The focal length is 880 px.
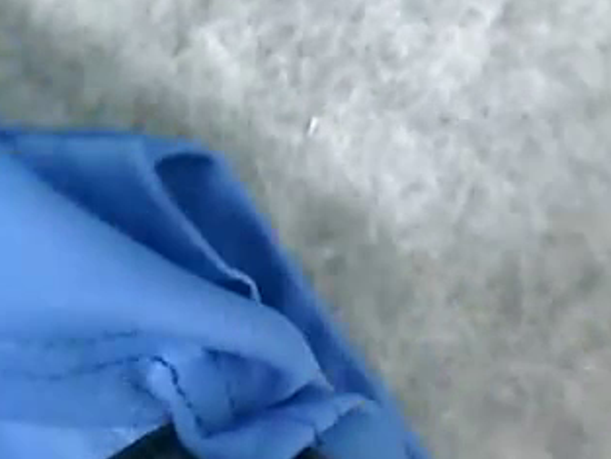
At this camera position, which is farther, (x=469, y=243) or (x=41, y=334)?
(x=469, y=243)

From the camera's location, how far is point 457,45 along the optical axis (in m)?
0.136

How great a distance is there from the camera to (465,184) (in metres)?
0.141

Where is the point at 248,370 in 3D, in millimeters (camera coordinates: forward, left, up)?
(125, 8, -20)

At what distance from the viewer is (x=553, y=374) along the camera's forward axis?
0.499ft

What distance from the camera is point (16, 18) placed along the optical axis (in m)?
0.127

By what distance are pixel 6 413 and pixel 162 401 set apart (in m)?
0.025

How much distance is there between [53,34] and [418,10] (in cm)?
5.3

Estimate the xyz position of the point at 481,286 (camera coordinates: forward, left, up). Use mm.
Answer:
(146, -29, -9)

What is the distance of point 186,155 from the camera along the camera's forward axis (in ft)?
0.419

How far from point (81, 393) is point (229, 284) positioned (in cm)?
2.8

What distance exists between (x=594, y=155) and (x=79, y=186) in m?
0.080

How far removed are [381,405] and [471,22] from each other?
0.060 metres

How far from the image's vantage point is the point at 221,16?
0.428 ft

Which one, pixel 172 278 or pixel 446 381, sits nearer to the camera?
pixel 172 278

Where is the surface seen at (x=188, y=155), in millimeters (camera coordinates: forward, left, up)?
(128, 17, 11)

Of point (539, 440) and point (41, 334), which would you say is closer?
point (41, 334)

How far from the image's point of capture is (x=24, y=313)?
120 millimetres

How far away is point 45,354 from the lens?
127 millimetres

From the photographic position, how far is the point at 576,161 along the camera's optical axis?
142 mm

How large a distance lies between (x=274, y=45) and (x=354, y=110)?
0.015 metres
